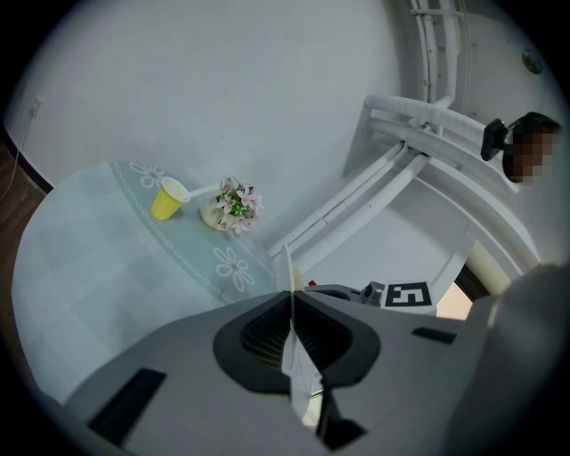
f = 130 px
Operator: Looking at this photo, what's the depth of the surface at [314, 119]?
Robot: 70.1 cm, roughly.
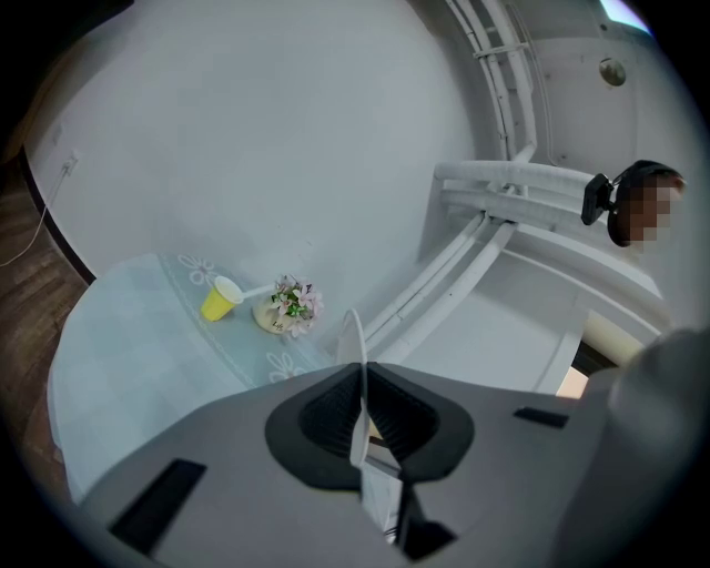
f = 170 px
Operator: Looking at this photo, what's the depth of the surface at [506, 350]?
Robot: 60.6 cm, roughly.
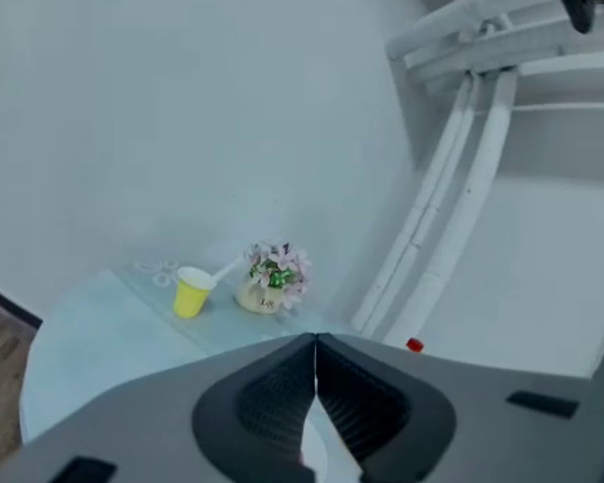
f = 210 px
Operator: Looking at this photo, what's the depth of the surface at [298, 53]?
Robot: 72.1 cm, roughly.
